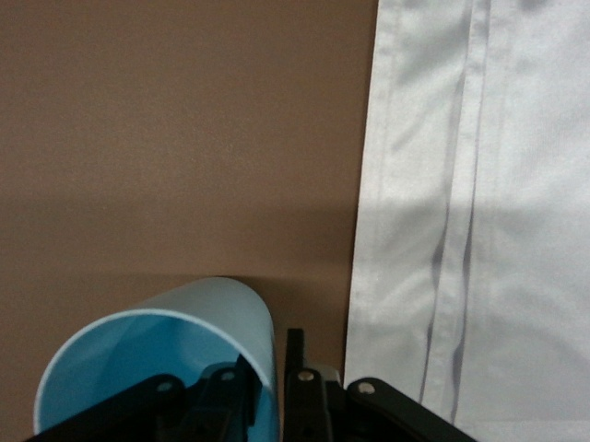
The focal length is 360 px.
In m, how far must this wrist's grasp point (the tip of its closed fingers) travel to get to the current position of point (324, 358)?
0.037

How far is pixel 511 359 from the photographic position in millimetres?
186

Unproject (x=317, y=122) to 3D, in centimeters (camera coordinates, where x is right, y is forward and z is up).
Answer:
(1.0, 17.9, 5.1)

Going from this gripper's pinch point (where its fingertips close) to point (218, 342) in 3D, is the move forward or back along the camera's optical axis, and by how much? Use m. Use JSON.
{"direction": "forward", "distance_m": 0.029}

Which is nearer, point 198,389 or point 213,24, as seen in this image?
point 198,389

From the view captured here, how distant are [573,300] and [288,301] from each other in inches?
5.80

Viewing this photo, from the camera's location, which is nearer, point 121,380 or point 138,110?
point 121,380

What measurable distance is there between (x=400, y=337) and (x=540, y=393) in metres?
0.081

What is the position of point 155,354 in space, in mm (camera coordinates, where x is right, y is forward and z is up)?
(-71, 177, -64)

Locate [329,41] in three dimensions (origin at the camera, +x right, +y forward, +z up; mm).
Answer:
(16, 175, 90)

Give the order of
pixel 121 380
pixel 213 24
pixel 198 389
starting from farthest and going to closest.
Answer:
pixel 213 24 > pixel 121 380 > pixel 198 389

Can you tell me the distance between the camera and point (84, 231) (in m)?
0.187

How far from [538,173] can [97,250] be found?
230 mm

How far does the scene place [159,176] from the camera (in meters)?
0.183

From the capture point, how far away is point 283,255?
0.610 feet

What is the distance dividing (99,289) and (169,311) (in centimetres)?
10.0

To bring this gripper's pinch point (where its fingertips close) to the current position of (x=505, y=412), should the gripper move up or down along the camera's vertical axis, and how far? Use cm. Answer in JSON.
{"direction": "down", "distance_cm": 3.8}

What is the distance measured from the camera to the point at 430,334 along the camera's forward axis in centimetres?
18.6

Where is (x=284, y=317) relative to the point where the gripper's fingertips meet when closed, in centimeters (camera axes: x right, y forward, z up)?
(0.3, 2.5, 1.3)

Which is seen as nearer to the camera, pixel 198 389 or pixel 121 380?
pixel 198 389

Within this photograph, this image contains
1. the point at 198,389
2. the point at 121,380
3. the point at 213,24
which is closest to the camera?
the point at 198,389

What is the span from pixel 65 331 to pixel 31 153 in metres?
0.096

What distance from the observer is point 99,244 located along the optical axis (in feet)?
0.615

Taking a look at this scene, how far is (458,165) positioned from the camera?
0.177 metres

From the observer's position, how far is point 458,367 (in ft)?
0.612

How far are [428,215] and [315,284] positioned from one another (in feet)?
0.221

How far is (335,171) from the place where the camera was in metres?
0.181
